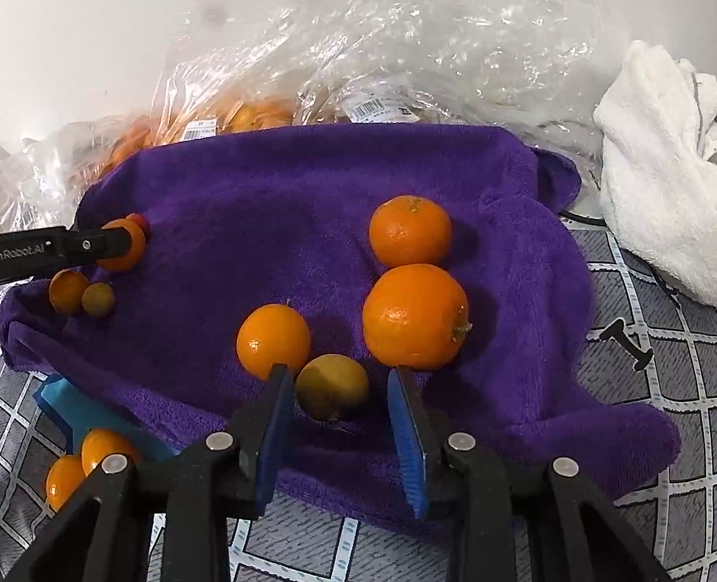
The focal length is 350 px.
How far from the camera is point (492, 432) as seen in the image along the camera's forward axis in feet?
0.32

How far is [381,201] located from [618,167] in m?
0.15

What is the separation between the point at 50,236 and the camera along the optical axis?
11.2 cm

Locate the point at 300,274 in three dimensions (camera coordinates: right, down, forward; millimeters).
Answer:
(-31, -9, 186)

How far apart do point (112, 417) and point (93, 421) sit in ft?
0.06

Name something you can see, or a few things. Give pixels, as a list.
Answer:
- grid-patterned cloth (705, 412)

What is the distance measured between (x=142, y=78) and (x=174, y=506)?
0.51 meters

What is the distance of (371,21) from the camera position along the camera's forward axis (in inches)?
9.70

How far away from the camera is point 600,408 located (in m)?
0.09

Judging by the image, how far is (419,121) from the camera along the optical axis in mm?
232

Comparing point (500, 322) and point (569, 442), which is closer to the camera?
point (569, 442)

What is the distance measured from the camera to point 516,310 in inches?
5.00

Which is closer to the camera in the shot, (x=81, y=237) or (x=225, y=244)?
(x=81, y=237)

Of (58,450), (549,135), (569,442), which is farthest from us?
(549,135)

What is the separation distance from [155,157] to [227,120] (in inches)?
2.97

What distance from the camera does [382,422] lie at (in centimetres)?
12.9

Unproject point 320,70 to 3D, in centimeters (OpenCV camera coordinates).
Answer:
(-3.3, -20.3, 27.7)

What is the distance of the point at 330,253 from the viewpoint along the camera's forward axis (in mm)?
191
